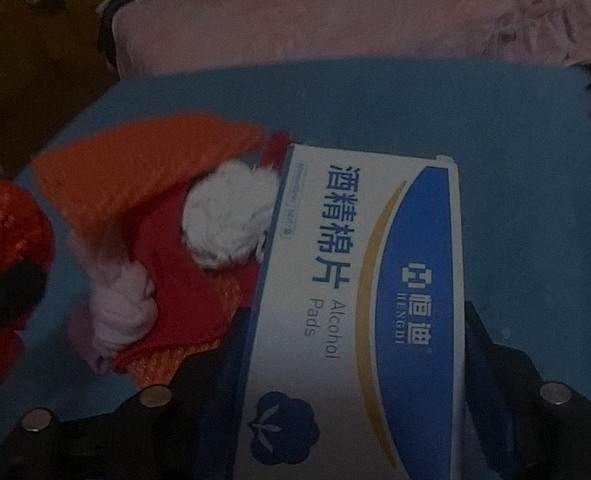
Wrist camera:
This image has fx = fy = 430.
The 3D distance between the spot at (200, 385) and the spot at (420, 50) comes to 62.3 cm.
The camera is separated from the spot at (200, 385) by 8.7 cm.
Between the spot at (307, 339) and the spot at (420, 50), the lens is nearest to the spot at (307, 339).
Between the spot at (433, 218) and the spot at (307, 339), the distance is 4.9 cm.
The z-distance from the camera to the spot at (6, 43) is 254.6 cm.
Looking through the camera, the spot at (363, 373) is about 9.7 cm away.
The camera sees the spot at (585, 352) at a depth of 16.3 cm.
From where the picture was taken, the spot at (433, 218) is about 11.6 cm away.
